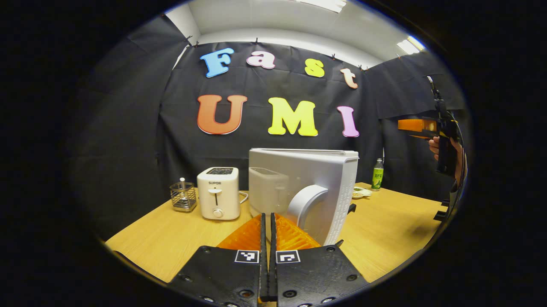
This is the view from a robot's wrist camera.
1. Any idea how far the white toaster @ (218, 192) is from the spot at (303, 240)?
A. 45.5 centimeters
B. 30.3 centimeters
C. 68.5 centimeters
B
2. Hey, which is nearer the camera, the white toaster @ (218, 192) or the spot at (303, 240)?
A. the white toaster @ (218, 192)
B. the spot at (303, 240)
B
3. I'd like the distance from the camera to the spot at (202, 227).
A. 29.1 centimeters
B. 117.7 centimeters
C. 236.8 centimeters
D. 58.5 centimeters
A
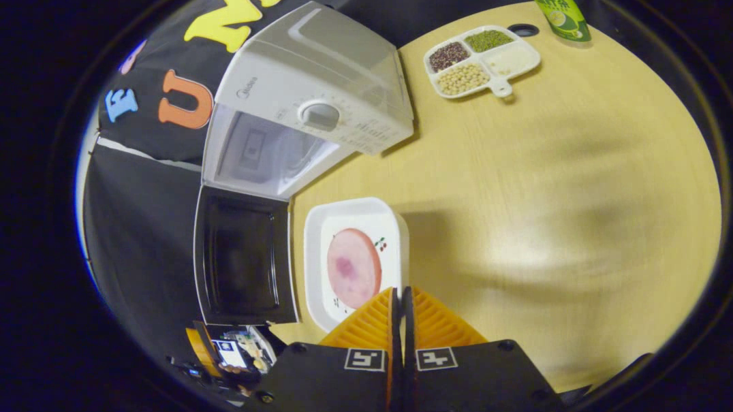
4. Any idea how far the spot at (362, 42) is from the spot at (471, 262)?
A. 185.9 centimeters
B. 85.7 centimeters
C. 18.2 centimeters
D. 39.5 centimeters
D
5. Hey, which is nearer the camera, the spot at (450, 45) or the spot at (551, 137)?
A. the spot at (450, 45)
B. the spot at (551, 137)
B
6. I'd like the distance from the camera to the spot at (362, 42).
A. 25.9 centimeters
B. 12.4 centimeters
A
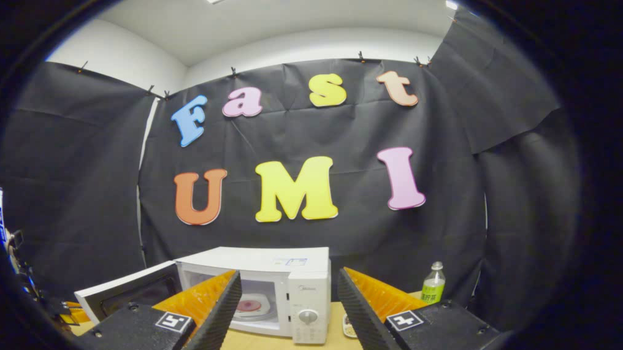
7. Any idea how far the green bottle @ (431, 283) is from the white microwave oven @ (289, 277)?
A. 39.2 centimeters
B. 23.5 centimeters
A
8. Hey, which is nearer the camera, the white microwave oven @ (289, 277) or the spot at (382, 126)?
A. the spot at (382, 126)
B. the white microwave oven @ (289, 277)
B
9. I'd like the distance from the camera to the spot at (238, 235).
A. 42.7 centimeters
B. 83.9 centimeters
B
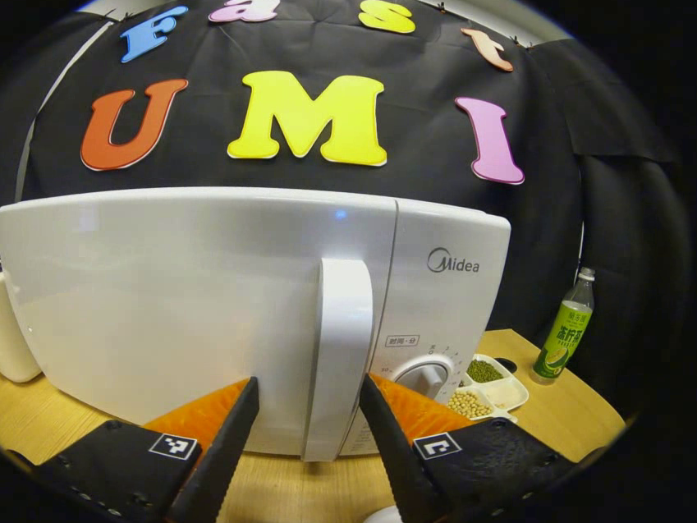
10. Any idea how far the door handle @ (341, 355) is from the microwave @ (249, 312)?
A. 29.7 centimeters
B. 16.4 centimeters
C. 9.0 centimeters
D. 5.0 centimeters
D
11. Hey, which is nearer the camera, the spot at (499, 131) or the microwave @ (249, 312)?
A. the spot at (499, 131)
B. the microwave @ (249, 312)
B
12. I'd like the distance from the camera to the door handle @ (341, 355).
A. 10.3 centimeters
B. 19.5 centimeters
A
